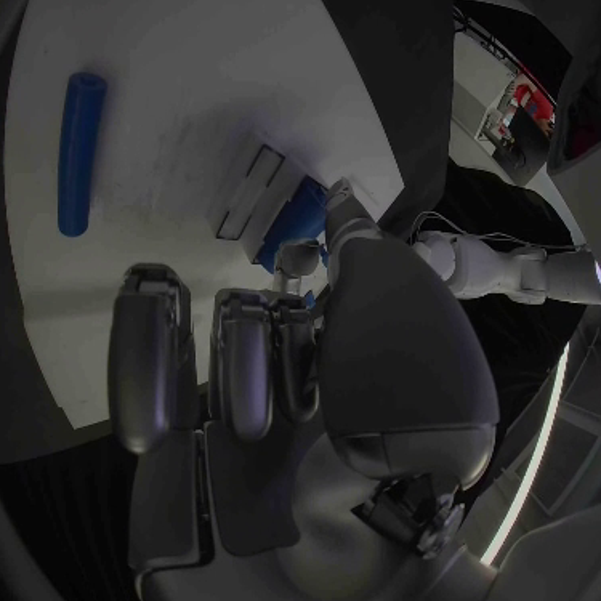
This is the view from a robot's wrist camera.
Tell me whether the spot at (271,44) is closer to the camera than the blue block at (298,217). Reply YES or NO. YES
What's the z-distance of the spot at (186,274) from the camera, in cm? about 15.1cm
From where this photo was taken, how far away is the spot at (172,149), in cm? about 8.2cm
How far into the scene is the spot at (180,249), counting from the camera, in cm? about 13.1cm
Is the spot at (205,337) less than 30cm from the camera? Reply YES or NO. YES
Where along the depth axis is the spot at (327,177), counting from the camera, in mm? about 173mm
